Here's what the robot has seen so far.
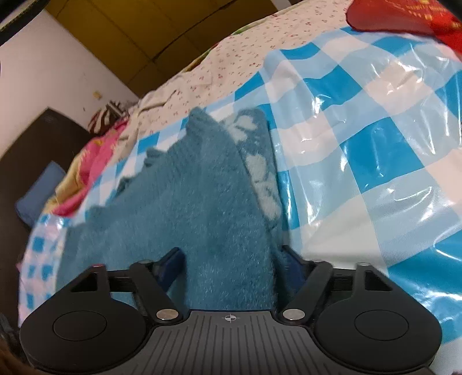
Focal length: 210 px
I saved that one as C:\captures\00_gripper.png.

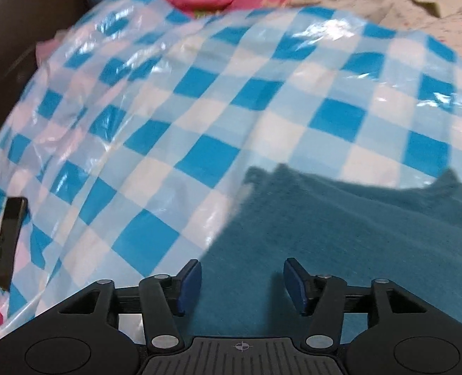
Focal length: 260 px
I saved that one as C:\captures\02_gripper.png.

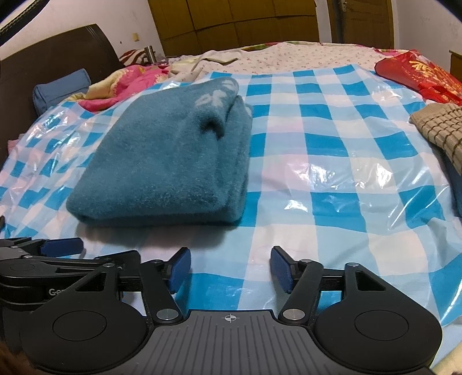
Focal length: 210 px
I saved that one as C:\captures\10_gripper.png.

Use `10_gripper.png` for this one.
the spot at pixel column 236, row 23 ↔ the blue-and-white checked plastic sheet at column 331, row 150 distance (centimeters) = 214.4
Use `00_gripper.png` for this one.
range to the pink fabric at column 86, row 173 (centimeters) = 71.5
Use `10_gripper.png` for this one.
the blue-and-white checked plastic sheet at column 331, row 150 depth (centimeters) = 25.6
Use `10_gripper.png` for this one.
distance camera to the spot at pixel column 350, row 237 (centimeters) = 17.1
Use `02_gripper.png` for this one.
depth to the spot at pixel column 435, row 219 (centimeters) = 16.5
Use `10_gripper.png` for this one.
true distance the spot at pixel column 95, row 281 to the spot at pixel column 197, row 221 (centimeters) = 13.3
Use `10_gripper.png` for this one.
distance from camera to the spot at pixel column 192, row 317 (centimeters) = 5.7
